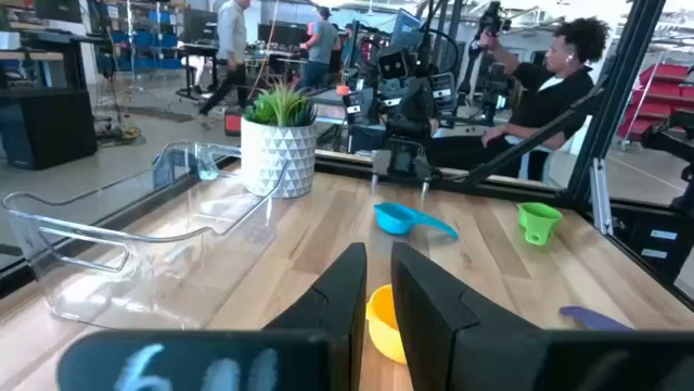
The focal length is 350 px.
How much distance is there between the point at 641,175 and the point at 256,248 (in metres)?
4.054

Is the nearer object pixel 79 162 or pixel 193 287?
pixel 193 287

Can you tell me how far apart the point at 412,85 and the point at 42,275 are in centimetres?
50.8

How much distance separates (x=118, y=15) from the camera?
3.969m

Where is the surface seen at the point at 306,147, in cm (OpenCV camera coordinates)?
(-7.3, -8.8, 60.2)

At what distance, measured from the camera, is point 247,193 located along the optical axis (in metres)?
0.612

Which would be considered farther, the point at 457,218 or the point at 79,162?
the point at 79,162

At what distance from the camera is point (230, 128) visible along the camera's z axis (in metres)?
4.049

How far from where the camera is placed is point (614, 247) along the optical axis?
1.884 ft

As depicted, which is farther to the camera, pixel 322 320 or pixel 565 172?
pixel 565 172

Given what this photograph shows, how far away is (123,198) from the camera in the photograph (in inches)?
20.20

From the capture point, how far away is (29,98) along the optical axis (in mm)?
2507

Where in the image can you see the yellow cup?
[380, 319]

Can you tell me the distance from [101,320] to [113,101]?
15.265 ft

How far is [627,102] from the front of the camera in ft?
2.076

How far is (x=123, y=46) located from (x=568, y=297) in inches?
197.98

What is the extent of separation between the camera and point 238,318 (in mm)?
334

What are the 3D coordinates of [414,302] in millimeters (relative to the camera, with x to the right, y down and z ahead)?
(15, 24, 82)
